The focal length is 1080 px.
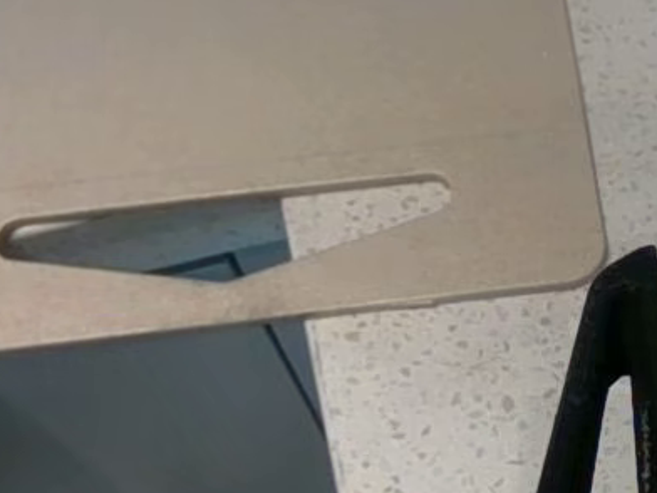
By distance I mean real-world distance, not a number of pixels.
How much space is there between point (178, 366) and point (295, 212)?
0.518 ft

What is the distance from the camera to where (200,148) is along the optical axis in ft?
1.33

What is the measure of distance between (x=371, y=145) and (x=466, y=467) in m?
0.13

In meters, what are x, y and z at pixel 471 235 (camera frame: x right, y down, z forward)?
(0.049, -0.004, 0.367)

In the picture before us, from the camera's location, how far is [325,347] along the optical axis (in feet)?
1.17

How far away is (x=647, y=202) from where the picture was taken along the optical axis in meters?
0.36

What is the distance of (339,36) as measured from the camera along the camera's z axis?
423mm

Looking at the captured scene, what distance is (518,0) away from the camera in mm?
417

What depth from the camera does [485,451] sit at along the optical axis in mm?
328

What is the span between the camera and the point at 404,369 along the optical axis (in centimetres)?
34.8

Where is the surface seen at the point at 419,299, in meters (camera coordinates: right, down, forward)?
(0.030, 0.018, 0.358)

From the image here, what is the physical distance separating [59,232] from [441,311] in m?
0.14

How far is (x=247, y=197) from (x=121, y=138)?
2.12 inches

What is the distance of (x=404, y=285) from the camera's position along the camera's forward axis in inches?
14.22

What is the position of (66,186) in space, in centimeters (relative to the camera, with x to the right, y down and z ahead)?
(-8.8, -1.9, 40.6)

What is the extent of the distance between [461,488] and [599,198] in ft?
0.37

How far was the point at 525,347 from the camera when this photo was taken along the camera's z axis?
13.52 inches
